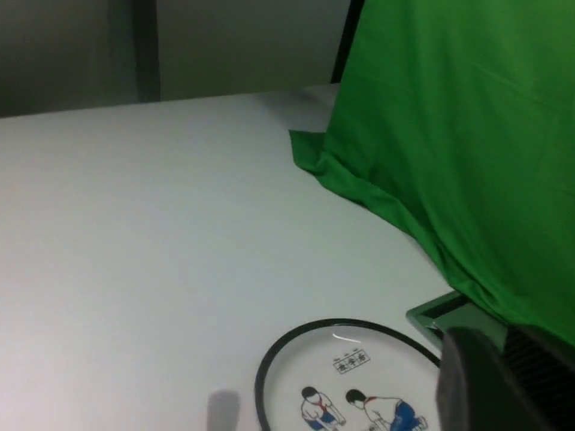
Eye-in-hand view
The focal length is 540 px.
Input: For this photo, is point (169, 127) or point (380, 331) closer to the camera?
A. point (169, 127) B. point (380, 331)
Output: B
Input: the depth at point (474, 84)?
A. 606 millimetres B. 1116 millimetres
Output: A
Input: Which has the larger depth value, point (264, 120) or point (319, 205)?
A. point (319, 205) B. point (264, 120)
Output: B
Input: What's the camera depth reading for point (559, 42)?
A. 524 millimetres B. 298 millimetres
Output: A
